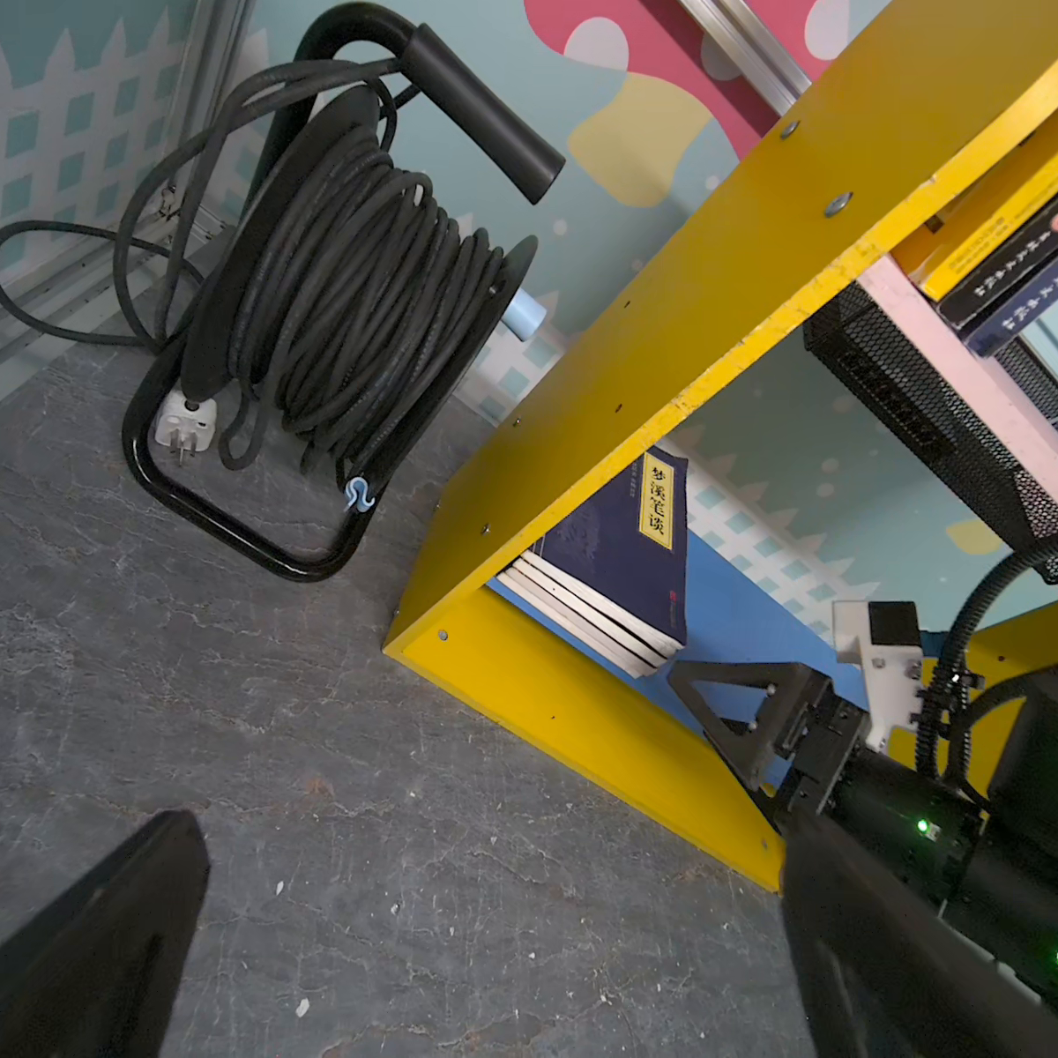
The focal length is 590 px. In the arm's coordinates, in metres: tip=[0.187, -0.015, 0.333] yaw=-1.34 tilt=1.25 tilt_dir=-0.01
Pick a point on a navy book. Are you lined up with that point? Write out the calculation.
Navy book: pixel (614, 553)
Where the gripper would land, going straight down: (112, 981)
Offset right in the image: about 0.202 m
Offset up in the image: about 0.220 m
Image right, in the arm's axes = (cos(yaw), sin(yaw)) = (cos(-1.34), sin(-1.34)) = (0.229, -0.973)
Image up, in the arm's axes = (-sin(yaw), cos(yaw)) = (0.973, 0.229)
Move = offset right * image right + offset up * image up = 0.202 * (0.229, -0.973) + 0.220 * (0.973, 0.229) = (0.260, -0.146) m
New position = tip + move = (0.187, -0.015) + (0.260, -0.146) = (0.447, -0.161) m
Distance to move = sqrt(0.260^2 + (-0.146)^2) = 0.298 m
Lined up (within 0.02 m)? 0.298 >= 0.02, so no
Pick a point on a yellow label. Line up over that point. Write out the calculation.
Yellow label: pixel (656, 472)
Where the gripper would land, going straight down: (112, 981)
Offset right in the image: about 0.255 m
Offset up in the image: about 0.313 m
Image right, in the arm's axes = (cos(yaw), sin(yaw)) = (cos(-1.34), sin(-1.34)) = (0.229, -0.973)
Image up, in the arm's axes = (-sin(yaw), cos(yaw)) = (0.973, 0.229)
Move = offset right * image right + offset up * image up = 0.255 * (0.229, -0.973) + 0.313 * (0.973, 0.229) = (0.363, -0.176) m
New position = tip + move = (0.187, -0.015) + (0.363, -0.176) = (0.550, -0.191) m
Distance to move = sqrt(0.363^2 + (-0.176)^2) = 0.403 m
Lined up already (within 0.02 m)? 0.403 >= 0.02, so no
